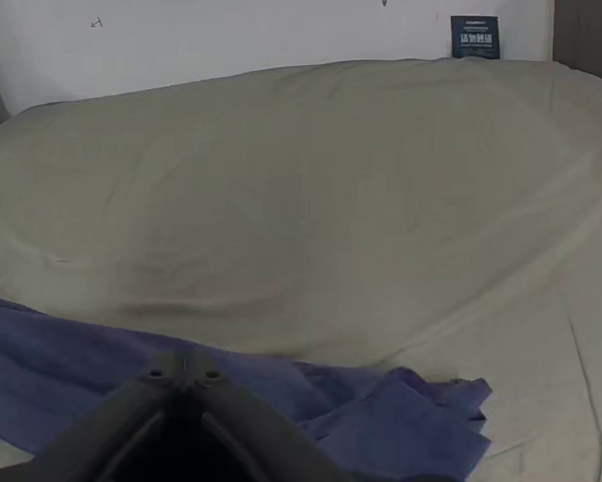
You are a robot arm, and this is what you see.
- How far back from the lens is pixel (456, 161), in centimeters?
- About 55.2 cm.
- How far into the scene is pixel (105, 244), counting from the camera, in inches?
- Looks like 18.0 in.
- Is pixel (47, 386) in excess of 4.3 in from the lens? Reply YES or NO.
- YES
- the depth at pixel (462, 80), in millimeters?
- Depth: 824 mm.
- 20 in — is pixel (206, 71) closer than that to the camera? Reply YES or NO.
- NO
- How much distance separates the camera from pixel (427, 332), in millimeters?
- Estimated at 345 mm.
